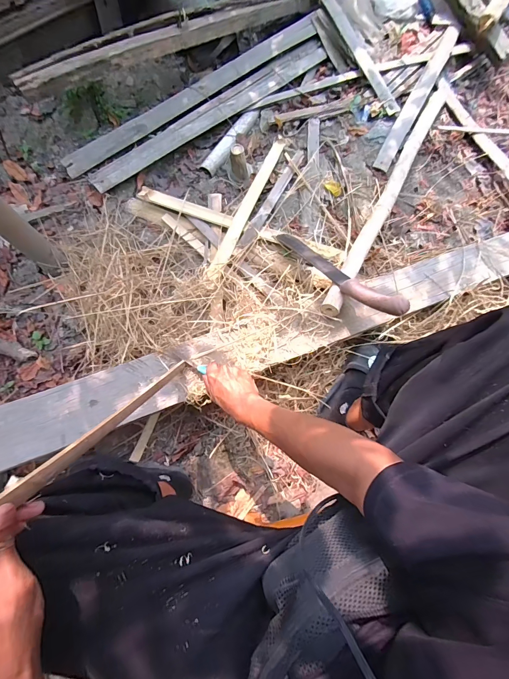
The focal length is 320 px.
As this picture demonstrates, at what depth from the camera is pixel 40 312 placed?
0.843 meters

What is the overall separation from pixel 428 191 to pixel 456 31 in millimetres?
606

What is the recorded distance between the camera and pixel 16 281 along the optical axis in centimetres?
86.2

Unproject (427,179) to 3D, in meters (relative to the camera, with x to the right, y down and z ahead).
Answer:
(0.507, -0.470, 0.953)

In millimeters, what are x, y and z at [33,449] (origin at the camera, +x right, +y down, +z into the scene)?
(-401, 198, 588)

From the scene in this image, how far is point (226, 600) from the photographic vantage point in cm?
33.5

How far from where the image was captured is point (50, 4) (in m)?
0.945

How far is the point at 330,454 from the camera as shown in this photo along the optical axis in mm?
369

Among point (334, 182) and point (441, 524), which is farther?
point (334, 182)

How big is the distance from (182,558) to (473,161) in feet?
4.012

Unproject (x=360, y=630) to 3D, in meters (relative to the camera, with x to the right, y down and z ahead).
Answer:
(0.101, 0.277, 0.309)

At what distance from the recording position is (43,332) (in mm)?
825

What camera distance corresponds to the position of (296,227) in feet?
2.899

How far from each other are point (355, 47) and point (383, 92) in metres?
0.211

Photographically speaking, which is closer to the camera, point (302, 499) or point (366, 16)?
point (302, 499)

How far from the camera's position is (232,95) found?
100.5cm

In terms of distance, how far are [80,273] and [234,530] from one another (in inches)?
26.55

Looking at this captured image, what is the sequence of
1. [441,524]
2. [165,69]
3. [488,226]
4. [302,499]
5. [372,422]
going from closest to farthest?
[441,524]
[372,422]
[302,499]
[488,226]
[165,69]

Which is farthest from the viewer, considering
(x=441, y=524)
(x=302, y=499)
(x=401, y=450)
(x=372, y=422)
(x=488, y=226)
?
(x=488, y=226)

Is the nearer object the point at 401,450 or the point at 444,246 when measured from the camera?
the point at 401,450

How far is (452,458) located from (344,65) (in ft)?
4.098

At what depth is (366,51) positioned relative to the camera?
103.6cm

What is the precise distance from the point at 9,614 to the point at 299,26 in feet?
4.965
